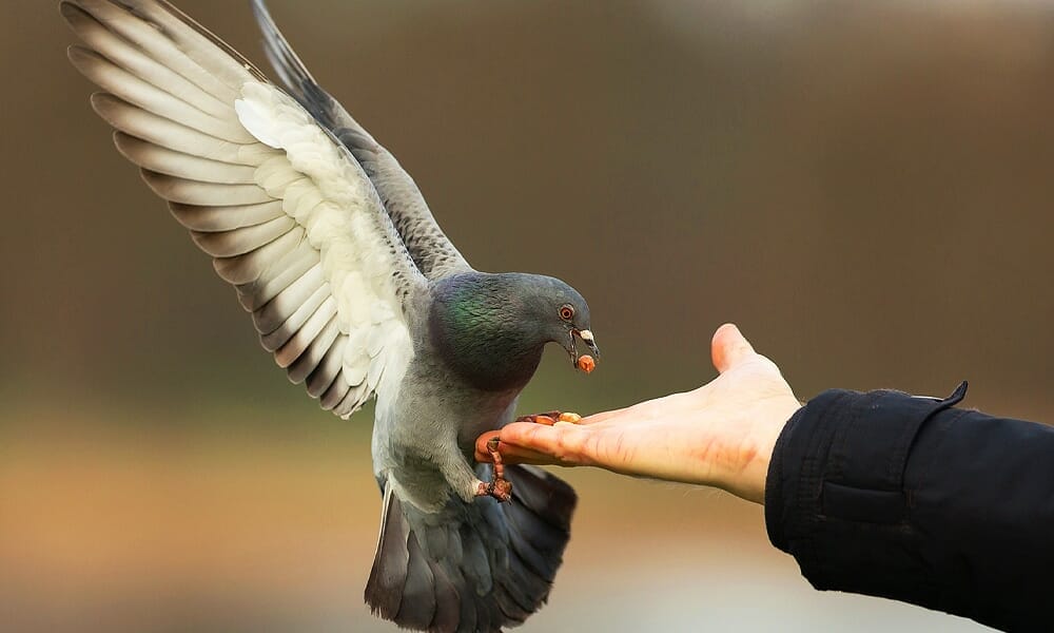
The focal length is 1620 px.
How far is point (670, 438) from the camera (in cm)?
101.1
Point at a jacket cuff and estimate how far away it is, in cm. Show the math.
Location: (843, 470)
Edge pixels: (780, 548), (963, 383)
Size in pixels = sqrt((963 - 780)**2 + (548 - 383)**2) = 246 px
Actual size ~ 13.5 cm
Distance from the camera = focal length * actual size / size in pixels = 1620 * 13.5 / 246 = 88.9 cm
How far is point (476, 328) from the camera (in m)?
1.30
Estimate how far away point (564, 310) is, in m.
1.28
